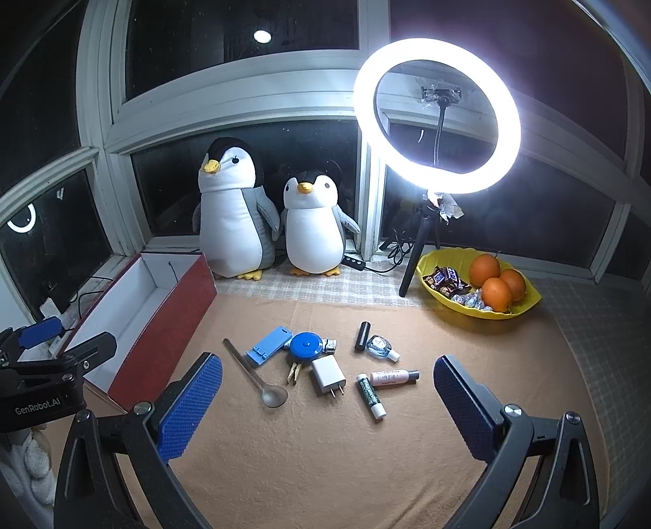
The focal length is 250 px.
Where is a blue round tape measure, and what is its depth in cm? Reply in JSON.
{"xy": [306, 346], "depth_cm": 37.0}
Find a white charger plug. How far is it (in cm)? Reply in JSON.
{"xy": [328, 373], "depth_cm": 33.4}
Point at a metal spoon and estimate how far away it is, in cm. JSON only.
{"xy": [274, 395], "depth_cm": 31.8}
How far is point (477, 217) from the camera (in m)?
0.532
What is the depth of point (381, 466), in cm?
24.6
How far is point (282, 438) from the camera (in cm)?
27.8
